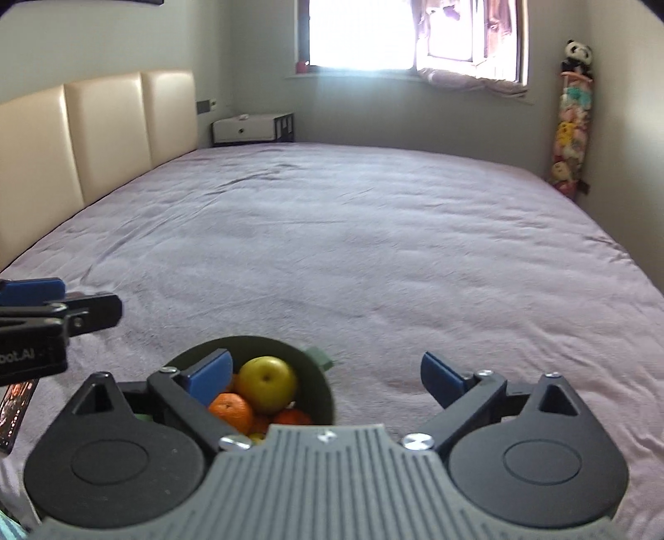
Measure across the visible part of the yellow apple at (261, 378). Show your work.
Actual size ≈ 5.9 cm
Opposite edges: (246, 362), (288, 406)
Apparent size = √((288 - 246)² + (406 - 362)²) = 61 px
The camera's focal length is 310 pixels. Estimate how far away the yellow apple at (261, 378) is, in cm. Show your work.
Distance from the camera = focal length · actual size / apparent size = 310 · 5.9 / 61 = 30.0 cm
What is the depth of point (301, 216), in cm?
76.8
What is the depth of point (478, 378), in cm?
9.1
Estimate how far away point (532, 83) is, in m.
1.592
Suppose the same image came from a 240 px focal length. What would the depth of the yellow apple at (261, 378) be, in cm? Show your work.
Distance from the camera = focal length · actual size / apparent size = 240 · 5.9 / 61 = 23.2 cm
